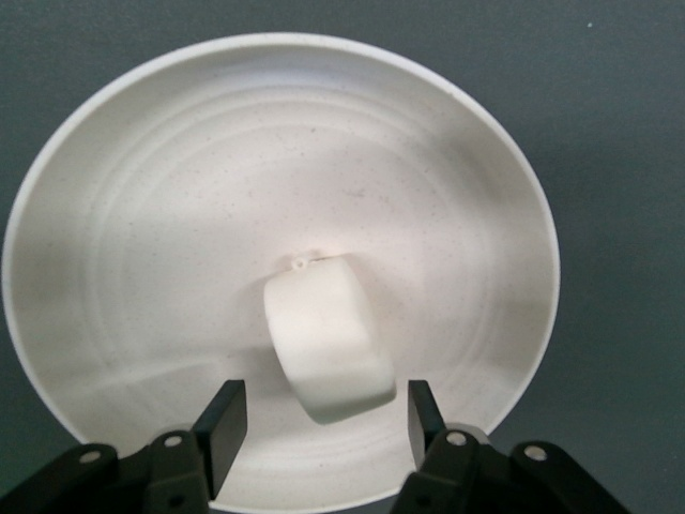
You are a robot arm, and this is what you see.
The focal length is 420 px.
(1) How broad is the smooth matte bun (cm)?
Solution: 3.5
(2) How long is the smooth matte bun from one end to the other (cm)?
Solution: 5.7
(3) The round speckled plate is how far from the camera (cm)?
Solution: 15.5
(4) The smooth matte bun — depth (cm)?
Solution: 14.1
